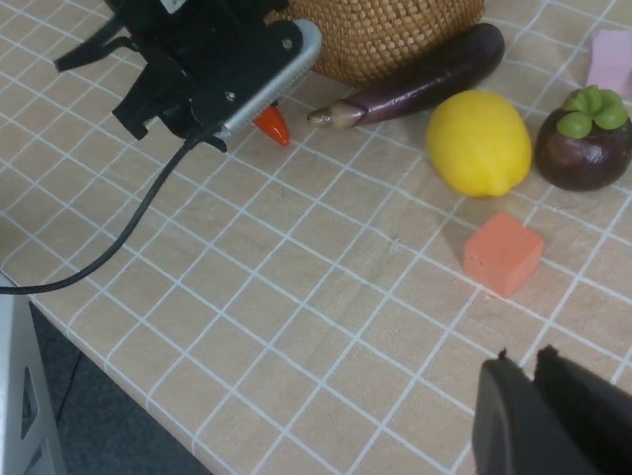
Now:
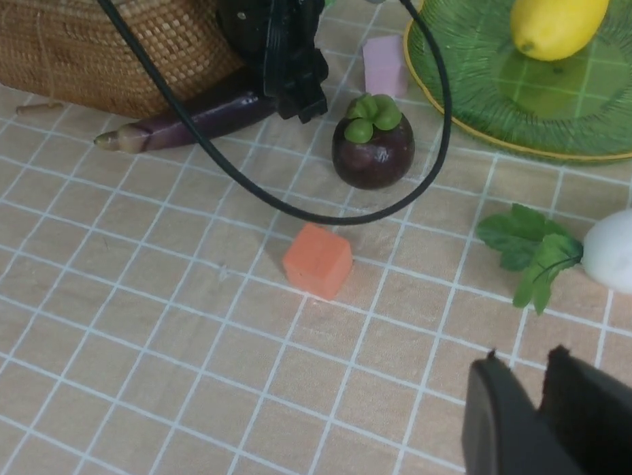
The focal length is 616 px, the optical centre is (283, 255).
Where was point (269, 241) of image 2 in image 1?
[449, 225]
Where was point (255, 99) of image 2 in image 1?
[463, 73]
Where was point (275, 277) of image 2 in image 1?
[448, 261]
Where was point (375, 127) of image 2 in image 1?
[595, 124]
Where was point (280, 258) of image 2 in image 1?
[459, 244]
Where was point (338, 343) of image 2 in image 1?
[507, 344]
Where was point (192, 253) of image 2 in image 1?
[366, 220]
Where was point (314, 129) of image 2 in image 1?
[520, 116]
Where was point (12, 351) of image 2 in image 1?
[181, 277]
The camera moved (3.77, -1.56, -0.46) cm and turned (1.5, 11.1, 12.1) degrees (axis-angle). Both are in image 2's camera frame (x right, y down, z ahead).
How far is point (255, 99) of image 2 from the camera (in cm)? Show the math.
Match in image 1: (463, 73)
Lens distortion: small
With the camera's turn undone = (463, 73) rotated by (-1.5, -11.1, -12.1) degrees = (301, 76)
Disparity in x = 301 - 255 = 46 px
Pixels from centre = 301 - 283 = 18 px
Depth = (focal length × move right - pixels from centre × move ahead) / disparity = (616 × 3.77 - 18 × (-0.46)) / 46 = (2322.32 - (-8.28)) / 46 = 2330.6 / 46 = 50.7 cm
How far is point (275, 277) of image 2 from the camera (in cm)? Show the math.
Match in image 1: (448, 261)
Lens distortion: small
With the camera's turn undone = (448, 261) rotated by (-1.5, -11.1, -12.1) degrees = (325, 255)
Disparity in x = 325 - 275 = 50 px
Pixels from centre = 325 - 283 = 42 px
Depth = (focal length × move right - pixels from centre × move ahead) / disparity = (616 × 3.77 - 42 × (-0.46)) / 50 = (2322.32 - (-19.32)) / 50 = 2341.64 / 50 = 46.8 cm
